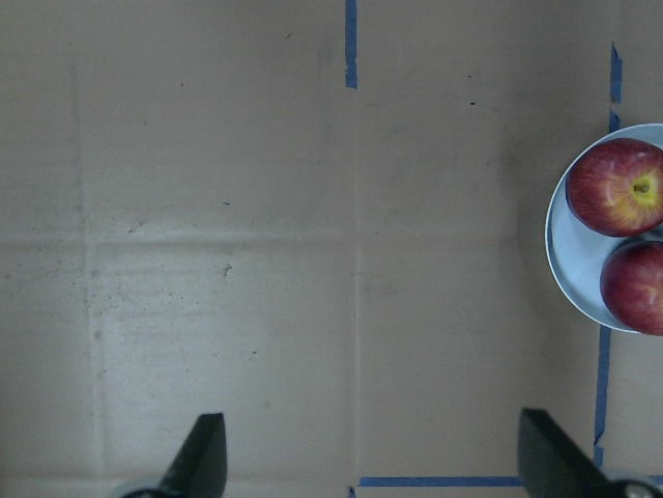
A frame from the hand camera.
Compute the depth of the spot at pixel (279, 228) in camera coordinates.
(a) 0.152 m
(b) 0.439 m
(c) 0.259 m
(b) 0.439 m
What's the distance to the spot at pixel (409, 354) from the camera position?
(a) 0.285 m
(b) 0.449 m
(b) 0.449 m
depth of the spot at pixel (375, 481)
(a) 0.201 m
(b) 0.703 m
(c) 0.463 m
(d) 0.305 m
(c) 0.463 m
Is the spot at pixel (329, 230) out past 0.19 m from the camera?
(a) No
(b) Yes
(b) Yes
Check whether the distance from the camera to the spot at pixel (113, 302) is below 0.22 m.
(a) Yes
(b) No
(b) No
